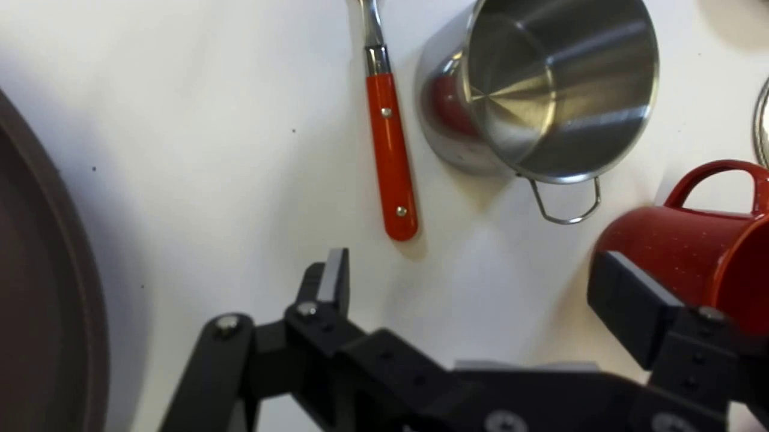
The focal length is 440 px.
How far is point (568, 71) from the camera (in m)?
0.234
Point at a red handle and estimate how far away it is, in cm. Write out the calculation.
Position in the image: (392, 156)
Edge pixels: (377, 75), (404, 241)
Apparent size = √((404 − 377)² + (241 − 75)²) = 168 px
Actual size ≈ 8.6 cm
Depth = focal length × actual size ÷ apparent size = 440 × 8.6 ÷ 168 = 22.5 cm
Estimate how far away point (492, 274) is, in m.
0.258
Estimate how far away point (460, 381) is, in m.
0.084
